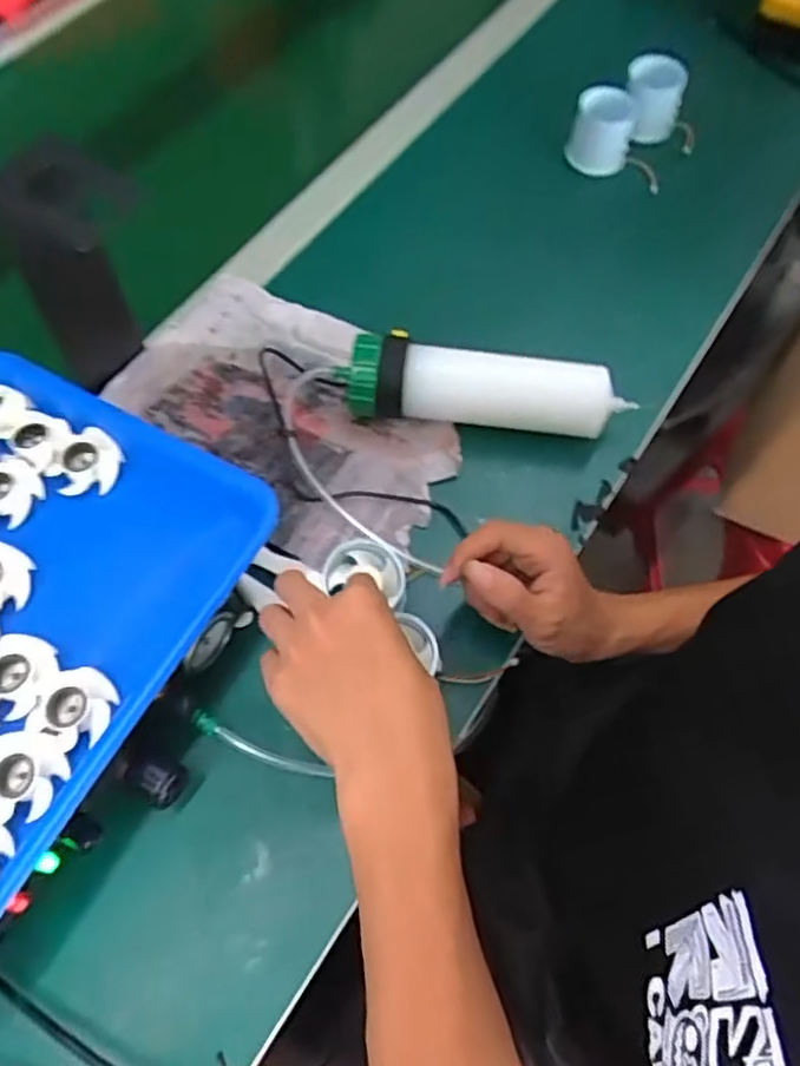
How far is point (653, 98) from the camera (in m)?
0.658
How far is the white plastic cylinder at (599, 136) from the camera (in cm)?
68.1
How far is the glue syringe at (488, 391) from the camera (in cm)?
53.9
